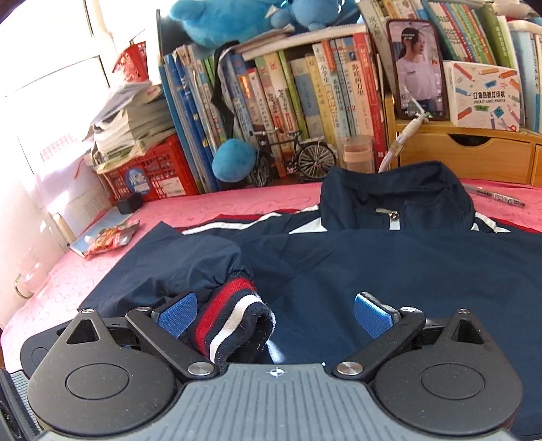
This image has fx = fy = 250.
distance from the surface at (218,38) to the cuff at (234,315) (cm)	41.8
nearest to cam (the red crate at (152,173)|the surface at (174,430))	surface at (174,430)
depth to the cuff at (234,315) (cm)	16.8
nearer to lens (the navy jacket at (407,271) / the model bicycle at (295,161))	navy jacket
the surface at (202,27) distance from lens (cm)	30.3
depth order the snack wrapper at (108,237) vs the surface at (218,38) - farther	snack wrapper at (108,237)
the surface at (162,185) z-depth (cm)	51.7
